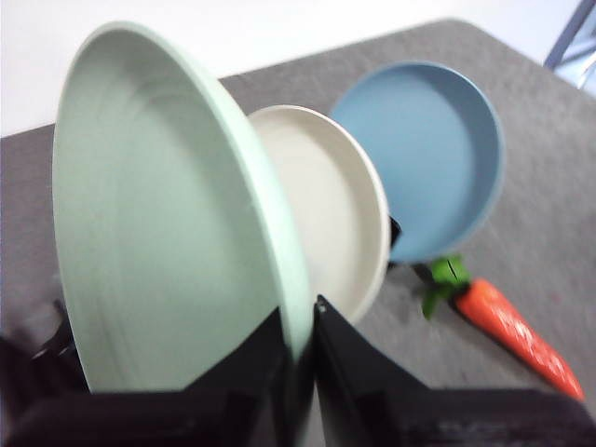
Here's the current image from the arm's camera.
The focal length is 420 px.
(1) How far back from the lens is the plate seen at (159, 214)? (Unit: m) No need to be exact.
Solution: It's 0.18m away.
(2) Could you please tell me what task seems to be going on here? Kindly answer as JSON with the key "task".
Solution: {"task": "handling a plate with the gripper"}
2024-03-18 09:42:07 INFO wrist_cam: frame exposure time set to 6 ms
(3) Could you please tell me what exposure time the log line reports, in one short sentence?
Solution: The exposure time was set to 6 ms.
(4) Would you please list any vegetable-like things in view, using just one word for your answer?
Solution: Carrot
(5) Of pixel (417, 244) and pixel (116, 333), which lies nearer to the camera?
Solution: Pixel (116, 333).
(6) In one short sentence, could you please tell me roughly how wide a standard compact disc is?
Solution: A standard compact disc is about 12 centimetres wide.
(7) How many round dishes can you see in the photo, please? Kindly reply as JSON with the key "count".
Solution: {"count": 3}
